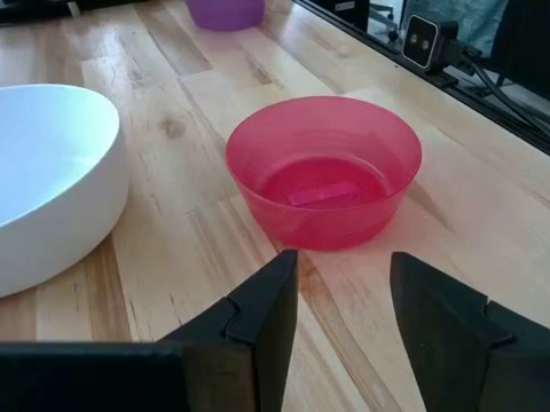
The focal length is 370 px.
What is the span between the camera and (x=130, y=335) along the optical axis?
0.658 feet

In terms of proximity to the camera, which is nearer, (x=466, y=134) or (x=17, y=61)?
(x=466, y=134)

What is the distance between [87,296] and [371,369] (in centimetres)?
16.2

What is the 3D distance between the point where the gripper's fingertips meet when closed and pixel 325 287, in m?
0.106

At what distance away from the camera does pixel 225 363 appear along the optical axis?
0.046 m

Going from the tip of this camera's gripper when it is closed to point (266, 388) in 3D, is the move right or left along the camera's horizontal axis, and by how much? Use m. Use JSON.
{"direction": "left", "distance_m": 0.023}

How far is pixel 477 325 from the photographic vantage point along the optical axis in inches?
2.38

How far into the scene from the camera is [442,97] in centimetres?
34.8

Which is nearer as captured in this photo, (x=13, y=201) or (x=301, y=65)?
(x=13, y=201)

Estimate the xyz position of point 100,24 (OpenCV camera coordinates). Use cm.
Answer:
(-25.1, -26.3, 56.5)

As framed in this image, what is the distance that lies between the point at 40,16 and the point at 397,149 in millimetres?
606

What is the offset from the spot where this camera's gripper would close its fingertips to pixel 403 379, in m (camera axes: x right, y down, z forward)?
(0.040, 0.063, 0.062)

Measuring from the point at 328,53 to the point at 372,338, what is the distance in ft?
1.169

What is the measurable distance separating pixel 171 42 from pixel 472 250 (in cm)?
44.3

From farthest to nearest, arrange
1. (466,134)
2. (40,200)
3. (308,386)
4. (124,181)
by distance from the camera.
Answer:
(466,134) > (40,200) > (124,181) > (308,386)

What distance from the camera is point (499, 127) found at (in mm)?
306

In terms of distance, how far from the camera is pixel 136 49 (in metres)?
0.483

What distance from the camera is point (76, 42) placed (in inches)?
20.30

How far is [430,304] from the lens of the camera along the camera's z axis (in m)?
0.075

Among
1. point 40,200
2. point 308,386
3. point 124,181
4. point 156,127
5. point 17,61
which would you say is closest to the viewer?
point 308,386

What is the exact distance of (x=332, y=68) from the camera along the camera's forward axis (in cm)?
41.0

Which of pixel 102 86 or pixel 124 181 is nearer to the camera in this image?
pixel 124 181

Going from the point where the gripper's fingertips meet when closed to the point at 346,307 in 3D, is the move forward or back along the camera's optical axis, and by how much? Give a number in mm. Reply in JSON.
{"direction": "forward", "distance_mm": 92}

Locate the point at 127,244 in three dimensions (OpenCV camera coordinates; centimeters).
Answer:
(-9.3, 2.5, 24.7)

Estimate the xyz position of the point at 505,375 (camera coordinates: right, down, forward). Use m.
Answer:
(0.034, 0.025, 0.051)

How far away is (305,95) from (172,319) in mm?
252

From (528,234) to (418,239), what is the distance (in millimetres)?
72
